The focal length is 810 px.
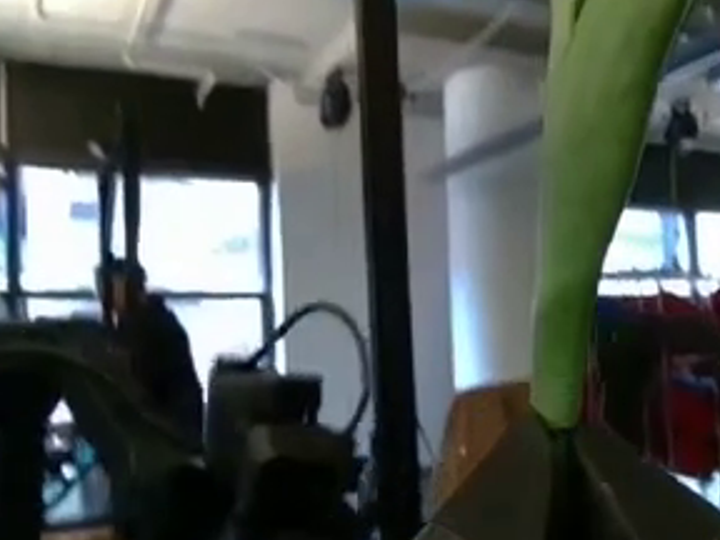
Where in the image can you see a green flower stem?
(591,238)

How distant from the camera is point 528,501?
7.6cm

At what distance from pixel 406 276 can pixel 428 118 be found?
13.484 feet

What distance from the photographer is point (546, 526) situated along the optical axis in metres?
0.07

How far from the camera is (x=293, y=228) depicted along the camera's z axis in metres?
4.92

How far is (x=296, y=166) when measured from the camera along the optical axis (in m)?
4.97

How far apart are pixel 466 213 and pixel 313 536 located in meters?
4.23

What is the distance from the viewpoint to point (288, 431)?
1.459ft

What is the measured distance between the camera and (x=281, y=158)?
498.4 cm

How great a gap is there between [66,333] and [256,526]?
0.924ft

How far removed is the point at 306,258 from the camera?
486.8 cm

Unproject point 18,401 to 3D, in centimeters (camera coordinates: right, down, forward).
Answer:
(-26.7, 10.6, 68.6)

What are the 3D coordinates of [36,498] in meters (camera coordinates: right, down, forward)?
(-0.261, 0.188, 0.698)

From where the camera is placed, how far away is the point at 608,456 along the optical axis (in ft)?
0.29

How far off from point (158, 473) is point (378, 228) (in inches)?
15.21
